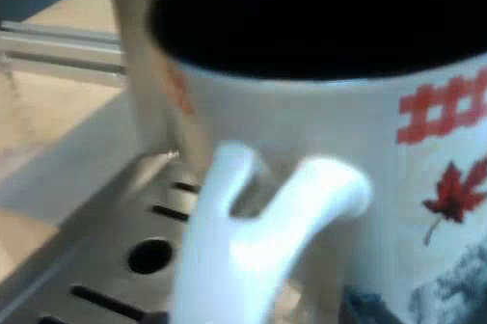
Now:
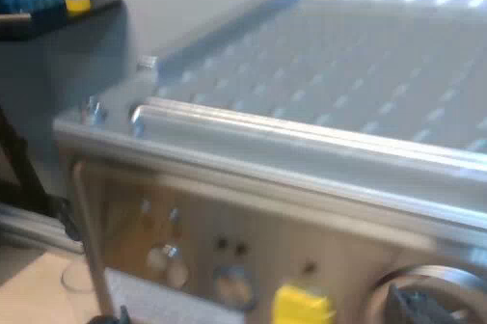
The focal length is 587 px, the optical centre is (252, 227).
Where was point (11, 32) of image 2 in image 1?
out of view
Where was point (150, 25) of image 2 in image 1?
out of view
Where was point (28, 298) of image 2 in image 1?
out of view
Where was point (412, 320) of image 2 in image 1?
on the gripper
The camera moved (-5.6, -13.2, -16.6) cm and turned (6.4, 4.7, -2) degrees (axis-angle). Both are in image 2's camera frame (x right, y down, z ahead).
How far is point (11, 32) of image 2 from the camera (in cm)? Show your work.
Match in image 1: out of view, so can't triangulate
Depth by eye ≈ 96.1 cm
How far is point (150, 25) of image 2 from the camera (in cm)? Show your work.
Match in image 1: out of view, so can't triangulate
Depth by eye ≈ 116.5 cm
